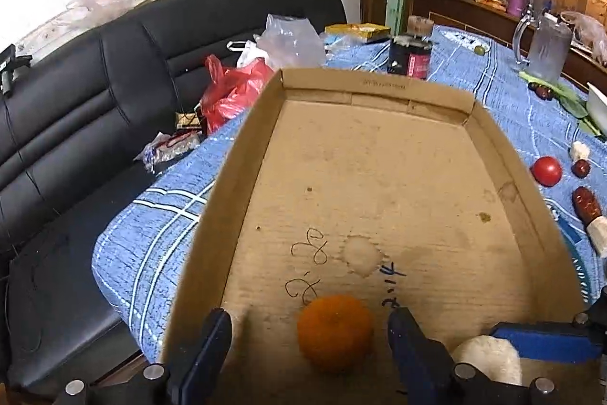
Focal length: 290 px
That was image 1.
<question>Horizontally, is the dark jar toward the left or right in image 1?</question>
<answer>right</answer>
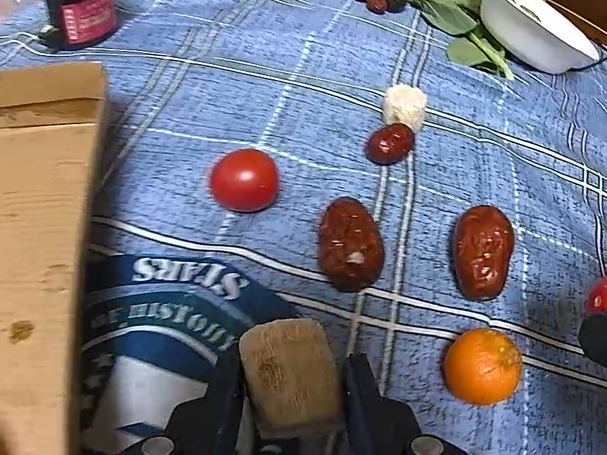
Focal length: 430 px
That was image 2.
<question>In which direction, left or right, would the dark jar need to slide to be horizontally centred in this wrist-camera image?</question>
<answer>right</answer>
